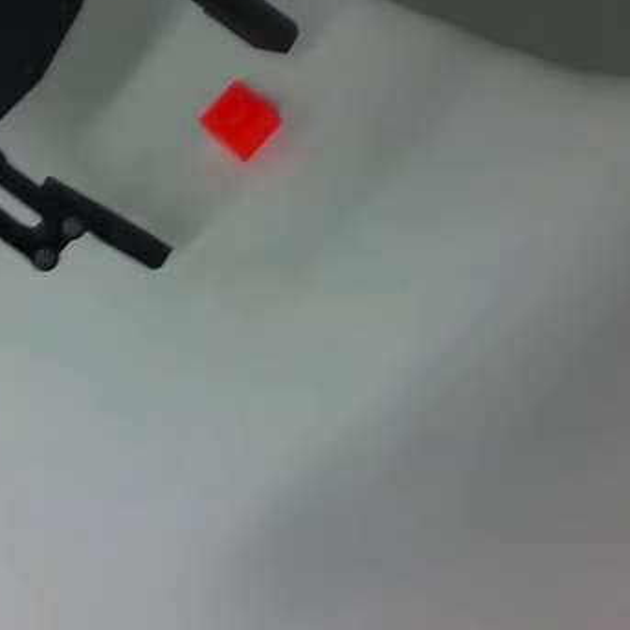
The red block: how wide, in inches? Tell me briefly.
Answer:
The span of the red block from edge to edge is 0.7 inches.
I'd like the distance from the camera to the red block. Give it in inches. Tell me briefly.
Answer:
In this image, the depth of the red block is roughly 12.1 inches.
